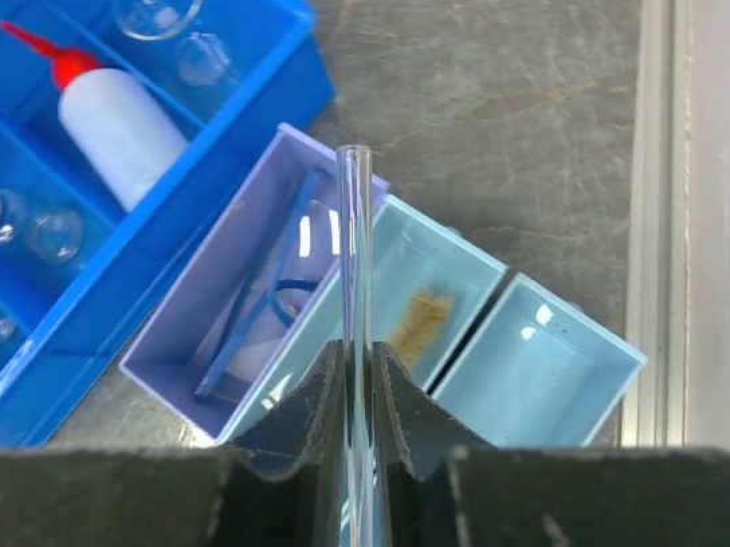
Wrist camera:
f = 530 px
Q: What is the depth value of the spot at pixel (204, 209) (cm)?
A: approximately 33.7 centimetres
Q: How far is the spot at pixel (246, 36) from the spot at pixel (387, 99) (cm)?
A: approximately 11.1 centimetres
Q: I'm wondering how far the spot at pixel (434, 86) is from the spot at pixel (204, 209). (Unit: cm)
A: approximately 18.0 centimetres
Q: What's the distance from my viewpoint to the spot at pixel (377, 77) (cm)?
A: approximately 37.8 centimetres
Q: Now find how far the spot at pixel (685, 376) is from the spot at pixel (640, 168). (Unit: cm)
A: approximately 13.9 centimetres
